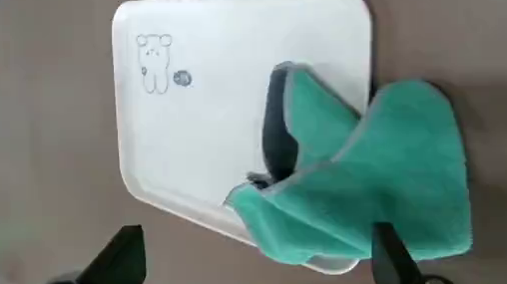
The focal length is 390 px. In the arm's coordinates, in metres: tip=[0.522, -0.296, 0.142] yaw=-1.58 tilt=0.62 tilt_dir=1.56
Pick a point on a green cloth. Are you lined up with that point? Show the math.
Green cloth: at (371, 169)
Spot straight below the gripper: (371, 160)
Offset right in the image ≈ 0.001 m
Offset up in the image ≈ -0.006 m
Image right, in the arm's axes = (cos(yaw), sin(yaw)) = (cos(-1.58), sin(-1.58)) = (-0.009, -1.000)
Image up, in the arm's axes = (-sin(yaw), cos(yaw)) = (1.000, -0.009)
Move = offset right · image right + offset up · image up = 0.001 · (-0.009, -1.000) + (-0.006) · (1.000, -0.009) = (-0.006, -0.001) m
New position = tip + move = (0.522, -0.296) + (-0.006, -0.001) = (0.516, -0.297) m
Length of the move = √((-0.006)² + (-0.001)²) = 0.006 m
Lined up (within 0.02 m)? 0.006 < 0.02, so yes
